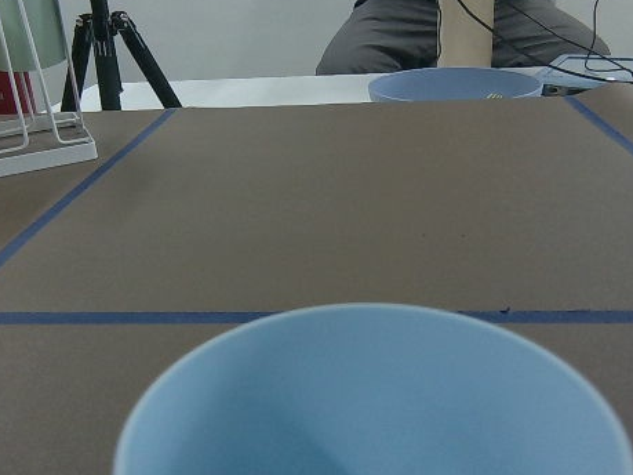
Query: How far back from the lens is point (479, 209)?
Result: 39.3 cm
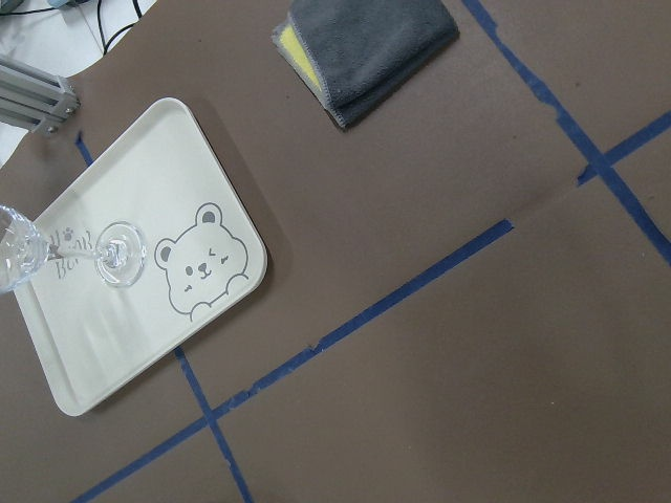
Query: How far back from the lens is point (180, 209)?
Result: 48.5 cm
